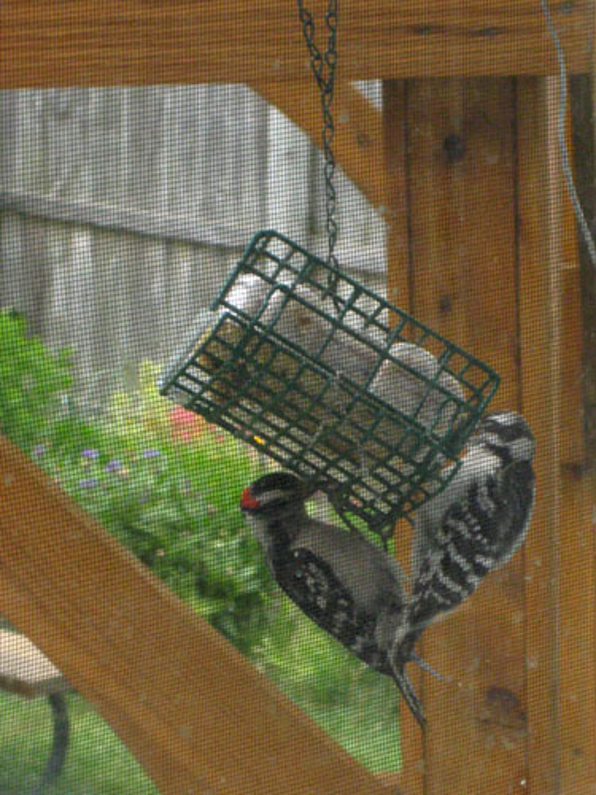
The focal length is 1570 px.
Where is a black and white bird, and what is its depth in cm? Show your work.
Position in the image: (471, 527)
Endpoints: (398, 676), (525, 422)
Size in pixels = √((525 - 398)² + (676 - 422)²) = 284 px
Actual size ≈ 14.5 cm
Depth = focal length × actual size / size in pixels = 1570 × 14.5 / 284 = 80.2 cm
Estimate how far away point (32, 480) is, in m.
0.739
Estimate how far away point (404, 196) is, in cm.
84.3
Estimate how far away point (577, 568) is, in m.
0.834
